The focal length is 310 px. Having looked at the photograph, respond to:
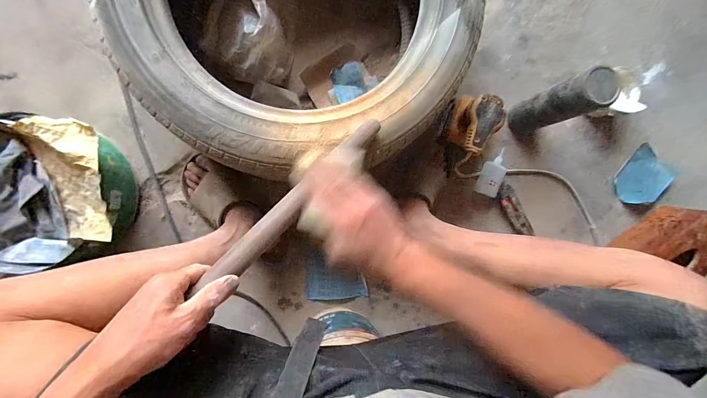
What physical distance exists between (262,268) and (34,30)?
0.644 meters

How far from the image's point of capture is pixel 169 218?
0.633 metres

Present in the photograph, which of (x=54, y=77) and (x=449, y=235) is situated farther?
(x=54, y=77)

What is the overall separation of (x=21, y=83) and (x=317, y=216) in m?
0.699

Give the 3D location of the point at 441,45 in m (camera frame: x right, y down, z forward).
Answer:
(0.134, -0.235, 0.477)

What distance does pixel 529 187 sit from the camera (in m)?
0.729

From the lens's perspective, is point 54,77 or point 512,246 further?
point 54,77

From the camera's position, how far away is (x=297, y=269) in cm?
67.1

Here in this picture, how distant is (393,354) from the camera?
0.397m

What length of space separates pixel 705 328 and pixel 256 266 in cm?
66.2

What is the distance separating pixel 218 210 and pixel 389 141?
33.2cm

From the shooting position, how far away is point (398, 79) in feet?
1.595

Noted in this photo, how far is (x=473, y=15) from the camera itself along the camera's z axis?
0.480m

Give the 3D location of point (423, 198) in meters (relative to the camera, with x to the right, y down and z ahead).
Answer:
(0.134, -0.001, 0.598)

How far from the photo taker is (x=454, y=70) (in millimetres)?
479

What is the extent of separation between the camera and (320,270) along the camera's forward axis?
67.0 centimetres

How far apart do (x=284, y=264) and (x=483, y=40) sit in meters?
0.678

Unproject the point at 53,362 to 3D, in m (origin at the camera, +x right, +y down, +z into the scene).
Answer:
(-0.265, 0.144, 0.275)

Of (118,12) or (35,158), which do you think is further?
(35,158)

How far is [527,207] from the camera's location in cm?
72.8

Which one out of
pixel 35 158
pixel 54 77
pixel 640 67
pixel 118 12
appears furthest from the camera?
pixel 640 67

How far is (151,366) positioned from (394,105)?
0.419 meters

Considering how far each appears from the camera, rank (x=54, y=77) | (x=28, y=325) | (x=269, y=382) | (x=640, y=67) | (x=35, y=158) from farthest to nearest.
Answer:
1. (x=640, y=67)
2. (x=54, y=77)
3. (x=35, y=158)
4. (x=269, y=382)
5. (x=28, y=325)
